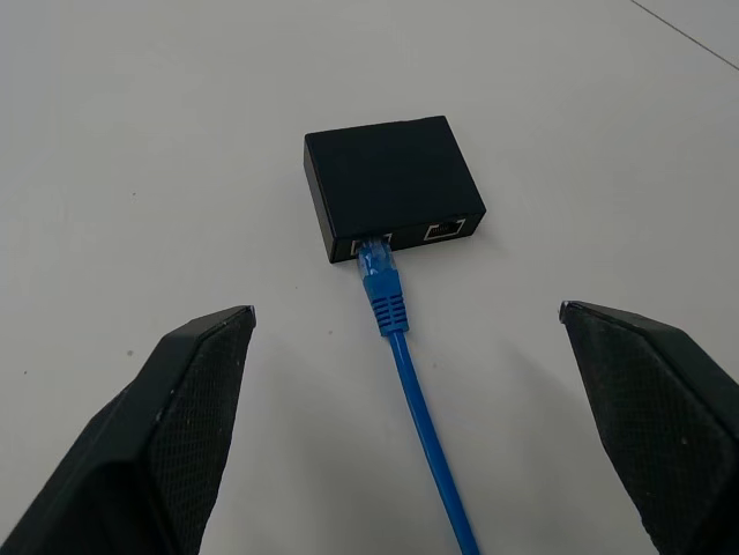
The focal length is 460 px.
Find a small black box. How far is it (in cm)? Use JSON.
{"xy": [396, 182], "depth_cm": 15.2}
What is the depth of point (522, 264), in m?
0.17
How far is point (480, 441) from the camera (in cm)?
13.2
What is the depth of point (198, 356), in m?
0.07
